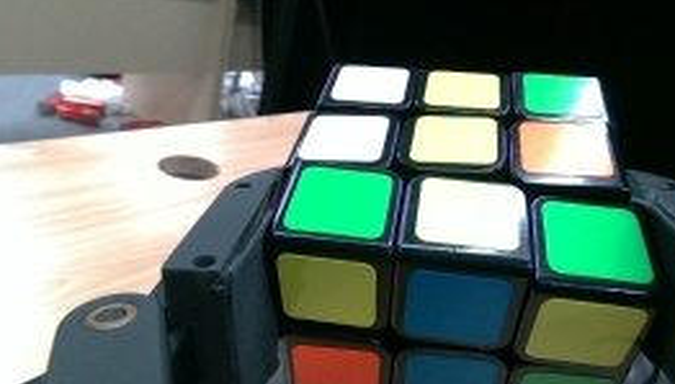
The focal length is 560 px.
<question>How far back from the lens is the spot at (367, 9)? (in metres) Return JSON.</question>
<answer>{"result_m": 1.35}</answer>
<question>please estimate depth for the spot at (300, 96)
(in metres) Return JSON.</question>
<answer>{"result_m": 1.54}</answer>
<question>What's the camera's distance to the spot at (289, 251)? (in metres) Return JSON.</question>
<answer>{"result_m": 0.09}</answer>
<question>Estimate the real-world distance between the spot at (300, 96) and the spot at (421, 37). (in metres) Return JSON.</question>
<answer>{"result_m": 0.39}</answer>
